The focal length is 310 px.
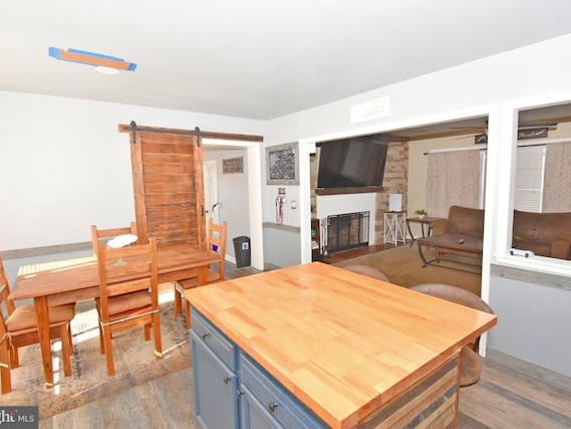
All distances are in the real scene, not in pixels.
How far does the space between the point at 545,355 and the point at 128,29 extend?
3.60 metres

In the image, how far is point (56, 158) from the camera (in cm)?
336

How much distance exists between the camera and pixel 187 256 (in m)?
2.92

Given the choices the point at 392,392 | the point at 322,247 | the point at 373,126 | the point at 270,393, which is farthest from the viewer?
the point at 322,247

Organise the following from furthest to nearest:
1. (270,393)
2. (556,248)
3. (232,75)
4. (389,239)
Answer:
1. (389,239)
2. (556,248)
3. (232,75)
4. (270,393)

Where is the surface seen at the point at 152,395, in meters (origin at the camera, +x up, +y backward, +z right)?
(-1.25, -2.14, -0.93)

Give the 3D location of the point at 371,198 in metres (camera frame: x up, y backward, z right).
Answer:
(0.35, -6.60, 1.87)

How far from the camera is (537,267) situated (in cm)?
223

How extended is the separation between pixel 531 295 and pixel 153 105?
4242 mm

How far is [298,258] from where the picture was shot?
4.43 metres

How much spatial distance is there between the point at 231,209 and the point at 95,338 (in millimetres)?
3374

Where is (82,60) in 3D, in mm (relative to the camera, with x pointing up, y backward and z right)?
(1116, -2249, -1471)

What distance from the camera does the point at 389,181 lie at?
6956mm

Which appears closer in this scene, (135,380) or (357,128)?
(135,380)

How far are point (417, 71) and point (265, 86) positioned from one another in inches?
55.6

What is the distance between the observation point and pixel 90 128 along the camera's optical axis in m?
3.51

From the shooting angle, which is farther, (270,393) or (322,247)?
(322,247)

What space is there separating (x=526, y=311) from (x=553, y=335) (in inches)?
8.0

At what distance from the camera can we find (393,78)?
285 cm

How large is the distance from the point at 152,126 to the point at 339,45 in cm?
267

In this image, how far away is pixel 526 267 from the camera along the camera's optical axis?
2.28m

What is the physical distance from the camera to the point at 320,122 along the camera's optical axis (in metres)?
3.89

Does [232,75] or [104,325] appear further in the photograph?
[232,75]
